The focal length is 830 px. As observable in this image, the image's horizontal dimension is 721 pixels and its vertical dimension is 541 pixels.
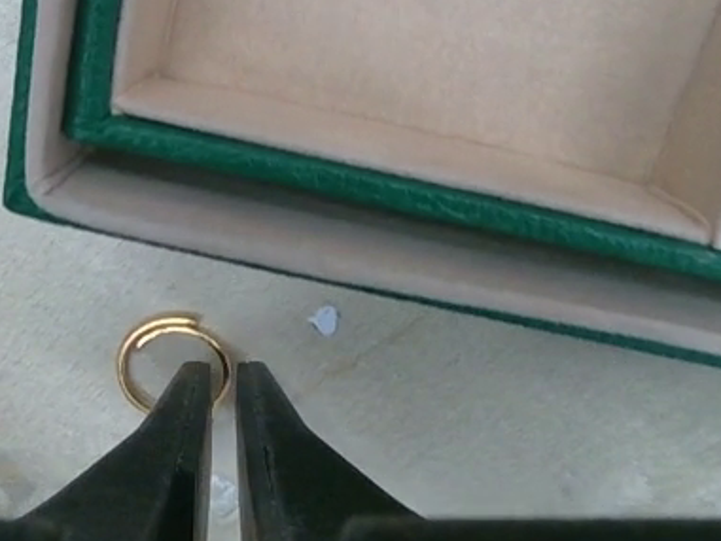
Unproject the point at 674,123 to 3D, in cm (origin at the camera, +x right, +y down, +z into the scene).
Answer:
(3.3, -1.6, 9.5)

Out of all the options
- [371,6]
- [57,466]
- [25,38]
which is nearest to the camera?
[25,38]

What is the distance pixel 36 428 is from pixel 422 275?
0.11m

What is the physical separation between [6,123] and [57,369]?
0.158 feet

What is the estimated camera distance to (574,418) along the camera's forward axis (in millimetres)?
163

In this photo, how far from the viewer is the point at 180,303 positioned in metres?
0.15

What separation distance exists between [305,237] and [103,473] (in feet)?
0.12

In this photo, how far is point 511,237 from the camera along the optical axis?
0.285 feet

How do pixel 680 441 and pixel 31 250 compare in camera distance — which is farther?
pixel 680 441

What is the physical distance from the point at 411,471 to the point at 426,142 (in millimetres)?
90

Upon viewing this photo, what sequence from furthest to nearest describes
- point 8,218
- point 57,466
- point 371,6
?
point 57,466 → point 8,218 → point 371,6

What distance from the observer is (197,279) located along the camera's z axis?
0.15 metres

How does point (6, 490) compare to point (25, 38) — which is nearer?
point (25, 38)

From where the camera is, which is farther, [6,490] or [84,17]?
[6,490]

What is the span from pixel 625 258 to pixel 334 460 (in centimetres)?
3.9

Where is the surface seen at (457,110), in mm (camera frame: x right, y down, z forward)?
(11, -18, 97)

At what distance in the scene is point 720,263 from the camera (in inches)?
3.40

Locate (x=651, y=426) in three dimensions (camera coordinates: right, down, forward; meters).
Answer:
(0.054, 0.030, 0.164)

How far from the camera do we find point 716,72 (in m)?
0.09

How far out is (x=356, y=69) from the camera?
0.09m

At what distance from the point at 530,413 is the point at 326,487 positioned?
82 millimetres

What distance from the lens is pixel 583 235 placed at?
3.34 inches

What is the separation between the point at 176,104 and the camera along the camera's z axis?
0.08 meters
